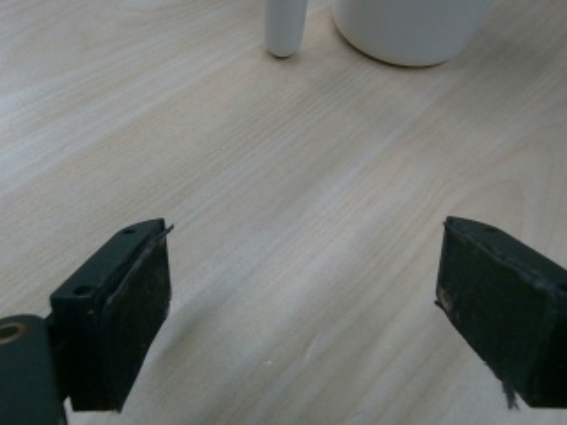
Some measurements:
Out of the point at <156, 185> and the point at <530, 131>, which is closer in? The point at <156, 185>
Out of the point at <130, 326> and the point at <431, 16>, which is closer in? The point at <130, 326>
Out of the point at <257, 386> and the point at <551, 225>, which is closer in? The point at <257, 386>
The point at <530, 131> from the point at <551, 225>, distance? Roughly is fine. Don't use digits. Two inches
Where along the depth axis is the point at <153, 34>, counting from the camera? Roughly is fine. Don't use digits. Seven inches
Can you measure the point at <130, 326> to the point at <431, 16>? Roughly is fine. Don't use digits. Seven inches
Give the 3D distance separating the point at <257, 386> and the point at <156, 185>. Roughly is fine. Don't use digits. Three inches
